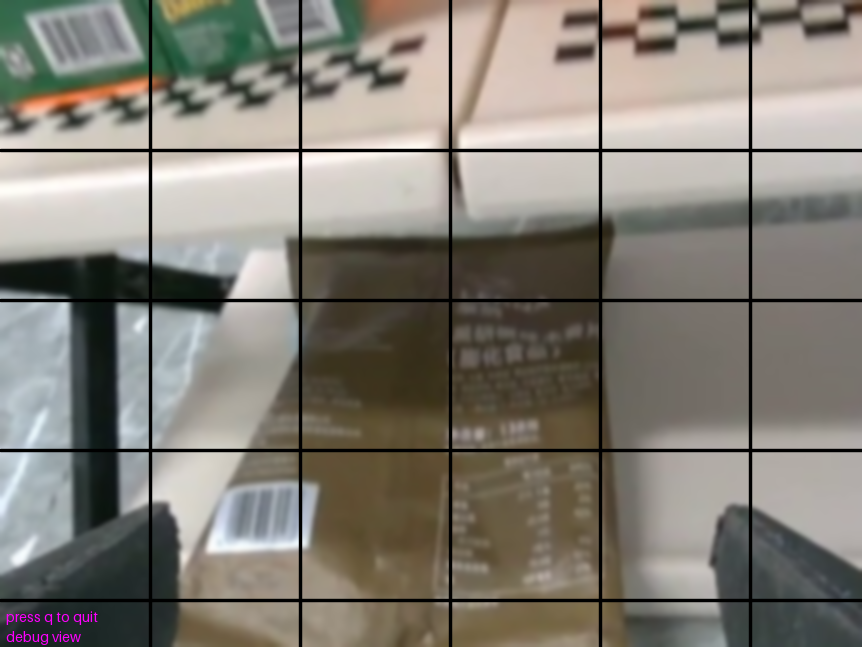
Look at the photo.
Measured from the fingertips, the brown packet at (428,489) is 26.5 cm away.
